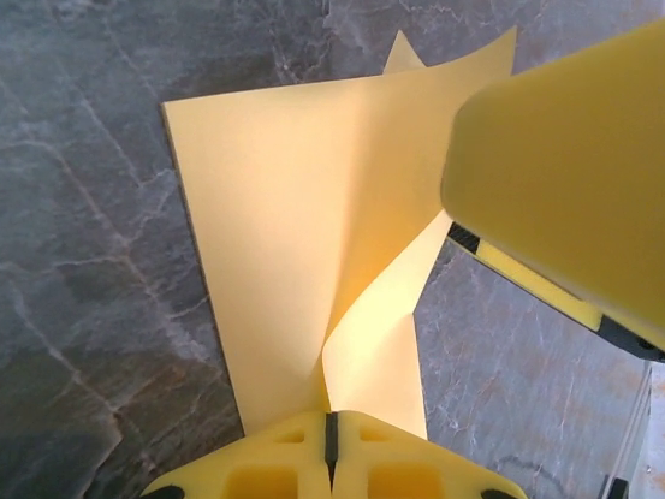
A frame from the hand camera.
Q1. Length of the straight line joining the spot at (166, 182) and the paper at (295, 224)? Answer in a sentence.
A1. I get 27mm.

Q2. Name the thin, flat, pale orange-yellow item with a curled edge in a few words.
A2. Sheets of paper

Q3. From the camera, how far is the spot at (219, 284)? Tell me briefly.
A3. Looks like 78mm.

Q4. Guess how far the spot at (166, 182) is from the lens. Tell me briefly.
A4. About 70mm.

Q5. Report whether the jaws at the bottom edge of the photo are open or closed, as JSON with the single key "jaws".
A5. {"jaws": "closed"}

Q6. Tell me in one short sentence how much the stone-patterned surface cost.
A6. I can't tell the surface's price from the photo.

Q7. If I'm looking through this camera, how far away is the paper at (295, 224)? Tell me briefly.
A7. Approximately 89mm.

